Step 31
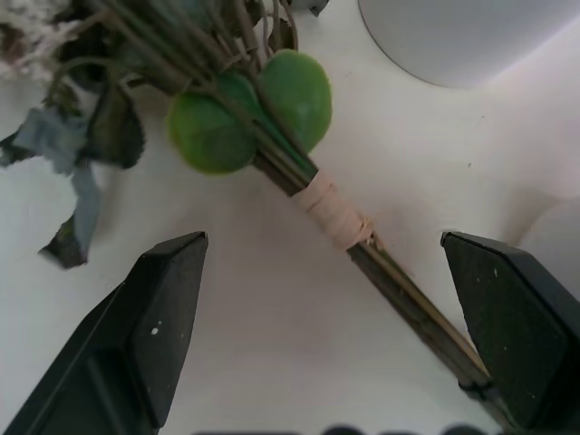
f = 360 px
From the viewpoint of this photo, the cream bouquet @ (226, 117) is 92 mm away.
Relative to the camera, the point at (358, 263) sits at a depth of 104 mm.
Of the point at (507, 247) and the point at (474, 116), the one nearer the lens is the point at (507, 247).
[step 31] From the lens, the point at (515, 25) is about 100 mm away.
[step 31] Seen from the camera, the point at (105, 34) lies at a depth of 83 mm.
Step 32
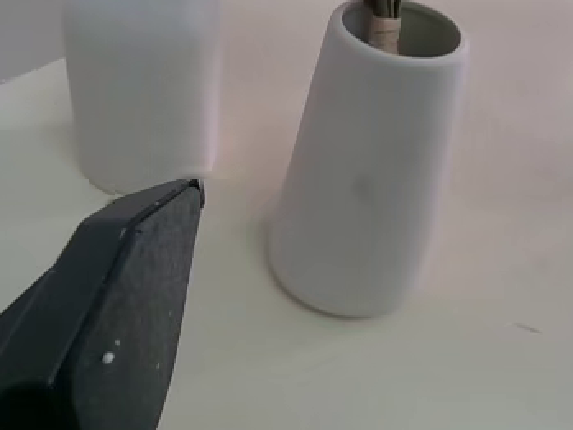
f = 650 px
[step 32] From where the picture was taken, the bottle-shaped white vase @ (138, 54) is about 287 mm away.
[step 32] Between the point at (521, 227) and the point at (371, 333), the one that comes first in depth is the point at (371, 333).
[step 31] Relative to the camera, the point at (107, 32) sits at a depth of 82 mm.
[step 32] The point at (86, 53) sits 291 mm from the camera.
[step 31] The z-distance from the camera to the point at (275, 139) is 95 mm.
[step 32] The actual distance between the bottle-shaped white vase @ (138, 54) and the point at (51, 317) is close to 238 mm.
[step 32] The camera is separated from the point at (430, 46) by 256 mm.
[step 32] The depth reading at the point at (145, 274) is 81 mm.
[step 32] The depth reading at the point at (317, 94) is 251 mm.
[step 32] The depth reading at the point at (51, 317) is 68 mm.
